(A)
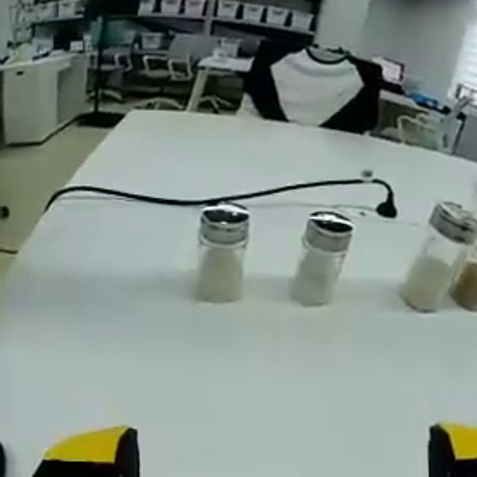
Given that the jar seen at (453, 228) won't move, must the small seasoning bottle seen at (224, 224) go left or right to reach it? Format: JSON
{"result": "right"}
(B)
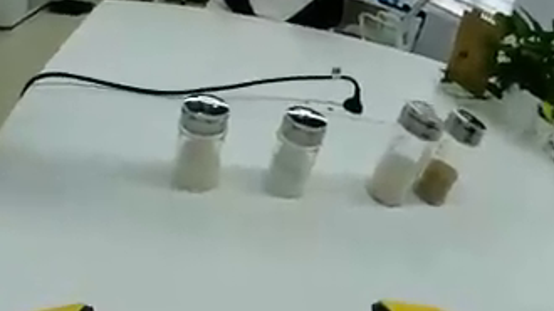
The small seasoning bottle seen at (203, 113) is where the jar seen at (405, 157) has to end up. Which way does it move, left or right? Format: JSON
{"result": "left"}
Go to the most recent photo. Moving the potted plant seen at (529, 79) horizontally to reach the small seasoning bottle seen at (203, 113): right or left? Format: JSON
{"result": "left"}
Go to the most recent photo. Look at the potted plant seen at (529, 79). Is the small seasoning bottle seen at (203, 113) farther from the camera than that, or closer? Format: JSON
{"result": "closer"}
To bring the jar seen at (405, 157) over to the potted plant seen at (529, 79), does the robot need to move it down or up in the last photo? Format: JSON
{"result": "up"}
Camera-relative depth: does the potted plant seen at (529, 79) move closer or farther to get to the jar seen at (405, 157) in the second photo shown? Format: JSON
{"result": "closer"}
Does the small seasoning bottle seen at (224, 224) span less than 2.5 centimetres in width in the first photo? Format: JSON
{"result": false}
